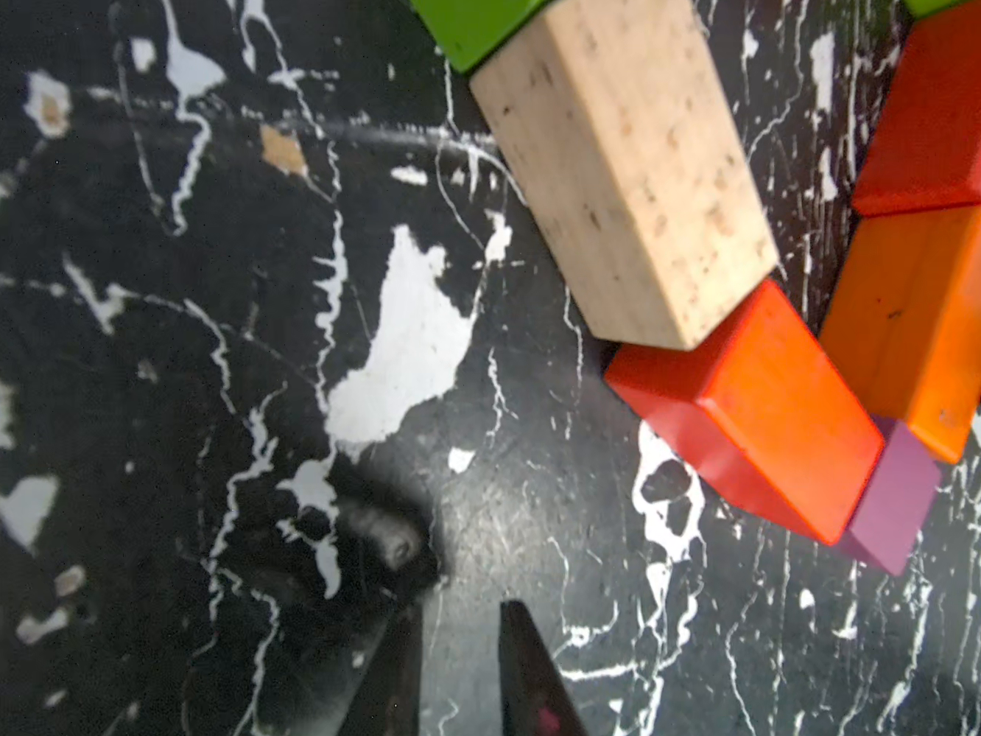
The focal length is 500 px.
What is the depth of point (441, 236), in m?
0.099
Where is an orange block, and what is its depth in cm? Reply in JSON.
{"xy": [914, 324], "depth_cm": 12.5}
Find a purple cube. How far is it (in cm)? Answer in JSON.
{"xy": [899, 493], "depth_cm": 11.9}
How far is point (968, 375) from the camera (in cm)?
12.7
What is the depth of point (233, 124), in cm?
8.3
